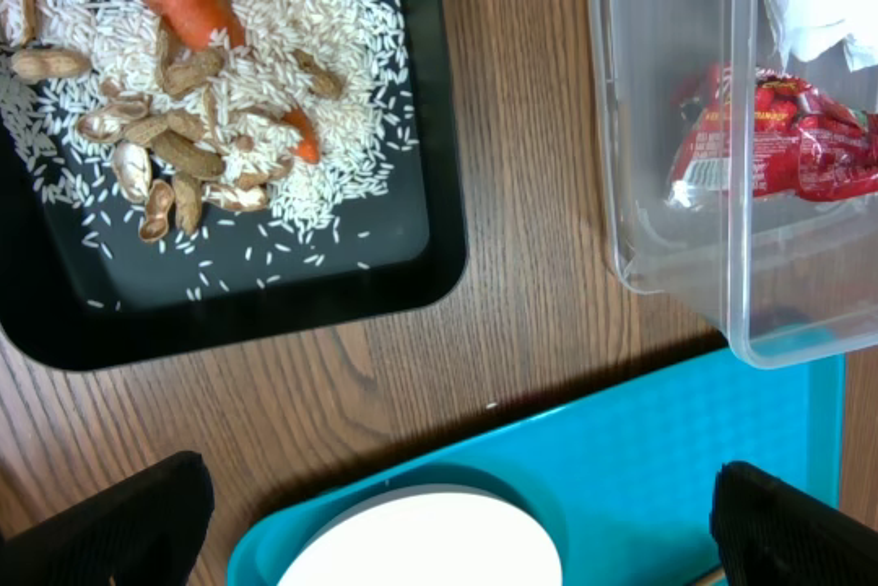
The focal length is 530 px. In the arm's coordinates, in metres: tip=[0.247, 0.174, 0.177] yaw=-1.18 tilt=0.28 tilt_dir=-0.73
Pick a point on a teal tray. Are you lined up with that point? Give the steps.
Teal tray: at (604, 464)
Going straight down, the gripper lands at: (368, 243)
Gap right in the picture ≈ 0.146 m
Gap up in the picture ≈ -0.155 m
Picture right, in the arm's axes = (cos(yaw), sin(yaw)) = (cos(-1.18), sin(-1.18)) = (0.381, -0.925)
Picture up, in the arm's axes = (-sin(yaw), cos(yaw)) = (0.925, 0.381)
Move = gap right × picture right + gap up × picture up = 0.146 × (0.381, -0.925) + (-0.155) × (0.925, 0.381) = (-0.088, -0.194) m
Target = tip + move = (0.247, 0.174) + (-0.088, -0.194) = (0.159, -0.020) m
Length of the move = √((-0.088)² + (-0.194)²) = 0.213 m
Lined up (within 0.02 m)? 0.213 ≥ 0.02, so no
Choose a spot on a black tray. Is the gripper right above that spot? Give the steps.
Black tray: at (41, 274)
Going straight down, the gripper lands at: (368, 243)
Gap right in the picture ≈ -0.140 m
Gap up in the picture ≈ -0.004 m
Picture right, in the arm's axes = (cos(yaw), sin(yaw)) = (cos(-1.18), sin(-1.18)) = (0.381, -0.925)
Picture up, in the arm's axes = (-sin(yaw), cos(yaw)) = (0.925, 0.381)
Move = gap right × picture right + gap up × picture up = -0.140 × (0.381, -0.925) + (-0.004) × (0.925, 0.381) = (-0.057, 0.128) m
Target = tip + move = (0.247, 0.174) + (-0.057, 0.128) = (0.190, 0.302) m
Length of the move = √((-0.057)² + 0.128²) = 0.140 m
Lined up (within 0.02 m)? 0.140 ≥ 0.02, so no
